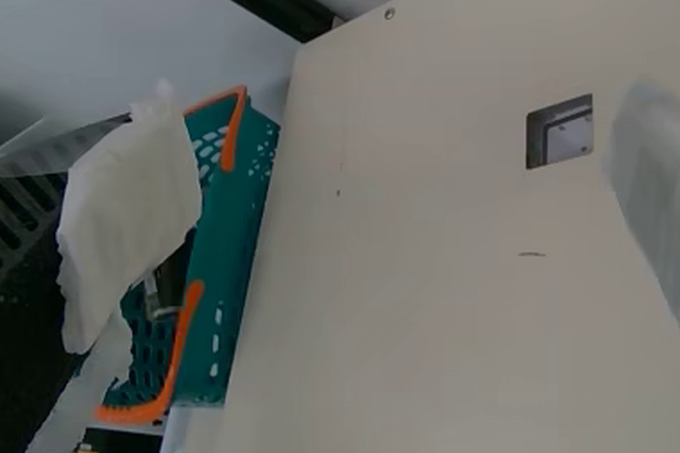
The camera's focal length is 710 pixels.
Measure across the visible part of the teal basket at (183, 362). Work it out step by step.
True size ≈ 38.4 cm
Edge pixels: (159, 419), (227, 91)
Size in pixels = √((227 - 159)² + (419 - 91)²) = 335 px
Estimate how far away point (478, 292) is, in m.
0.54
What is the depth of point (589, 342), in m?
0.47
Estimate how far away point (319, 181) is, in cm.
74.6
